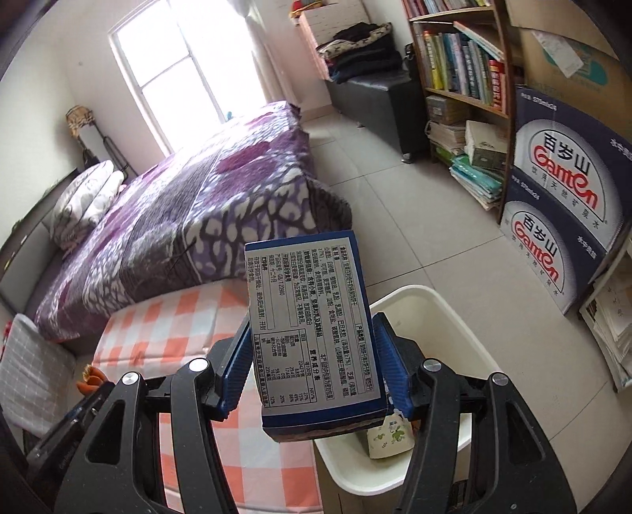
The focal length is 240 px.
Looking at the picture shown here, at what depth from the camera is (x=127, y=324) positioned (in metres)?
0.457

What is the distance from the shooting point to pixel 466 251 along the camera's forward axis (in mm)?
627

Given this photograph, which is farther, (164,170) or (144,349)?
(164,170)

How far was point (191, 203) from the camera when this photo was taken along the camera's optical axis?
560mm

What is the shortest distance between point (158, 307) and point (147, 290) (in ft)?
0.281

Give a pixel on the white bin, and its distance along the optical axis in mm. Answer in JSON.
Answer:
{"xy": [454, 328], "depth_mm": 268}

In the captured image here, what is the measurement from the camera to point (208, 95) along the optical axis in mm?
1839

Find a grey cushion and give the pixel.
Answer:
(31, 372)

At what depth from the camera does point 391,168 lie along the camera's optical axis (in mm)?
1052

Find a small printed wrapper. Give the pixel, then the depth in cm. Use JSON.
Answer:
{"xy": [389, 437], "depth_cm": 33.0}

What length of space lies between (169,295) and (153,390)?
0.507 m

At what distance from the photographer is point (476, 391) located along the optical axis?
6.0cm

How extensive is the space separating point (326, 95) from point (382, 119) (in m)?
1.334

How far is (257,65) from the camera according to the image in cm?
161.0

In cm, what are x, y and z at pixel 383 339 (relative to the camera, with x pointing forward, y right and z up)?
(9.2, 2.7, -3.3)

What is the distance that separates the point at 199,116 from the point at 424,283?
99.82 inches

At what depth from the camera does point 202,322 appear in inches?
15.65

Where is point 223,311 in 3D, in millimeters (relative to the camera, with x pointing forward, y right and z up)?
(410, -167, -96)

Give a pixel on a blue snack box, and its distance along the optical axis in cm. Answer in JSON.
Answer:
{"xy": [311, 332], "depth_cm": 9.8}

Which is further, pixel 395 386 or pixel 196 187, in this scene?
pixel 196 187

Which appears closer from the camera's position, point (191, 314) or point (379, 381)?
point (379, 381)
